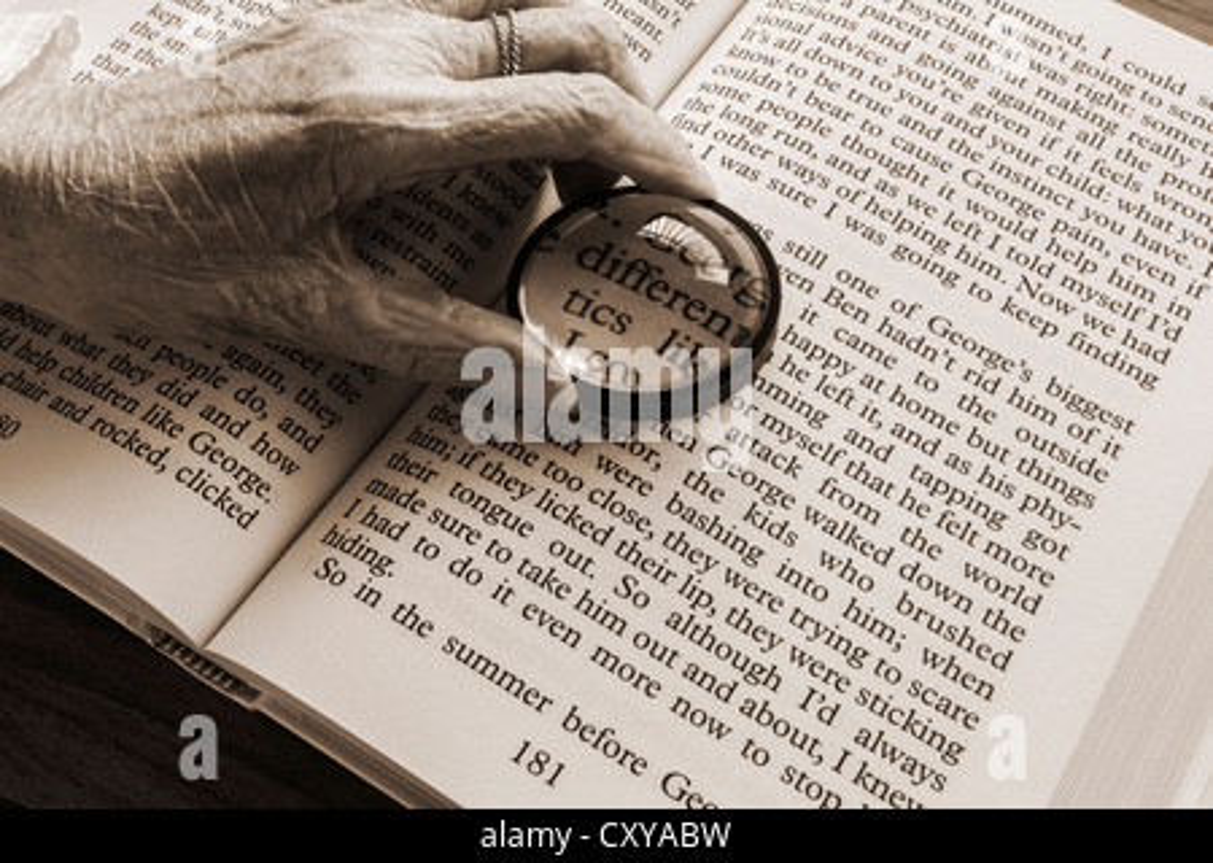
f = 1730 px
- What's the camera's distance to the magnifying glass metal rim?
- About 0.272 meters.
- What's the camera's distance to the magnifying glass?
- About 0.279 meters.
- What's the camera's distance to the book spine?
- About 0.262 meters.
- What's the camera's distance to the point at x=955, y=28?
- About 0.315 meters.
